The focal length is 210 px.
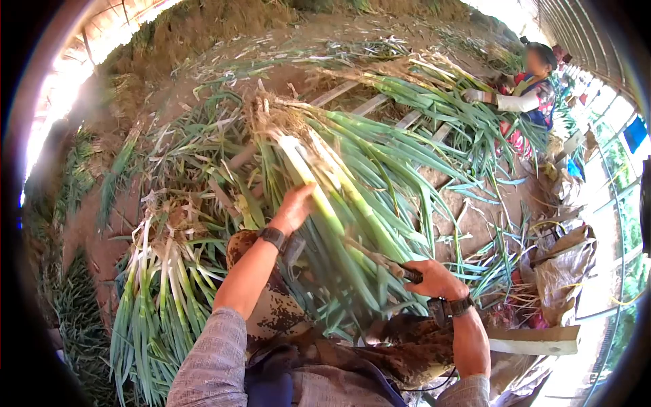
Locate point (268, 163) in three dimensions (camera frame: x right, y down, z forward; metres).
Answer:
(-0.240, -0.146, 0.660)

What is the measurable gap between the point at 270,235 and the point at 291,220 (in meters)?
0.07

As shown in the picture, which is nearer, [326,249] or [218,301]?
[218,301]

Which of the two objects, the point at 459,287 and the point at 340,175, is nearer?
the point at 459,287

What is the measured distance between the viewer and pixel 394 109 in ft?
4.27

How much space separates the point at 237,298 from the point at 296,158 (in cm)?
36.9

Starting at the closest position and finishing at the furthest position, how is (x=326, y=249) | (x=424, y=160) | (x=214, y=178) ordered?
(x=326, y=249)
(x=214, y=178)
(x=424, y=160)

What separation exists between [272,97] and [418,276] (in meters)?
0.86

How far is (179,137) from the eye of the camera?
1066 mm

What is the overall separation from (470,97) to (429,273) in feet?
3.27

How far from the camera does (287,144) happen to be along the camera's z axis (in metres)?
0.53

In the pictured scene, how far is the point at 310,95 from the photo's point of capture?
129.8cm

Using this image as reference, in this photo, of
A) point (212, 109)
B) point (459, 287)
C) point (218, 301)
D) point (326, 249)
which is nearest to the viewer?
point (218, 301)

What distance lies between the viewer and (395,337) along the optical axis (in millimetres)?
557

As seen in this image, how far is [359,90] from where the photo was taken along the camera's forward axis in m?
1.33

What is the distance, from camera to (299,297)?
0.58m

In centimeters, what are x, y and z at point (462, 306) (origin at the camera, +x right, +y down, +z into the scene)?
(24.5, 19.9, 32.9)

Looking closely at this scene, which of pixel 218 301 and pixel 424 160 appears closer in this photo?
pixel 218 301

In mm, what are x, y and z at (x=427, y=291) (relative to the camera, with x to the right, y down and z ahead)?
(182, 177, 383)

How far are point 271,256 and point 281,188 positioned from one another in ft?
0.89

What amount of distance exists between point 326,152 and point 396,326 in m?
0.61

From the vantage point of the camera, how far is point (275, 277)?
1.544 ft

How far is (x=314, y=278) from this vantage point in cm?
59.9
